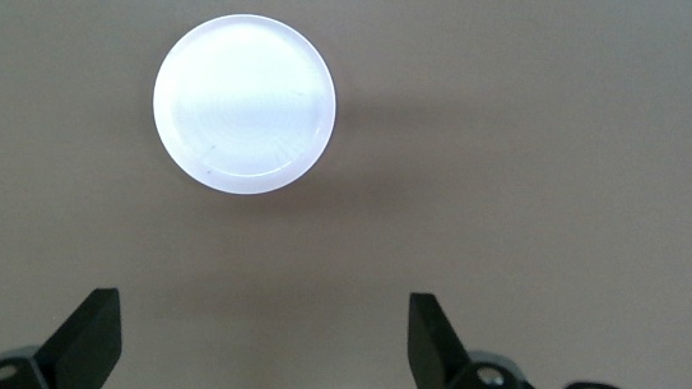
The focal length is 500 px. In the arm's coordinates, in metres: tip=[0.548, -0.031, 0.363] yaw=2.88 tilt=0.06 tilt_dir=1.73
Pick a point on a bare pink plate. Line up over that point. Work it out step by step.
Bare pink plate: at (246, 103)
Where the gripper would land: (279, 124)
Error right in the image ≈ -0.034 m
Error up in the image ≈ 0.022 m
Image right, in the arm's axes = (cos(yaw), sin(yaw)) = (cos(2.88), sin(2.88)) = (-0.966, 0.259)
Image up, in the arm's axes = (-sin(yaw), cos(yaw)) = (-0.259, -0.966)
Move = error right * image right + error up * image up = -0.034 * (-0.966, 0.259) + 0.022 * (-0.259, -0.966) = (0.027, -0.030) m
Goal = tip + move = (0.548, -0.031) + (0.027, -0.030) = (0.575, -0.061) m
Distance to move = sqrt(0.027^2 + (-0.030)^2) = 0.040 m
Lined up to begin with (within 0.02 m)? 0.040 >= 0.02, so no
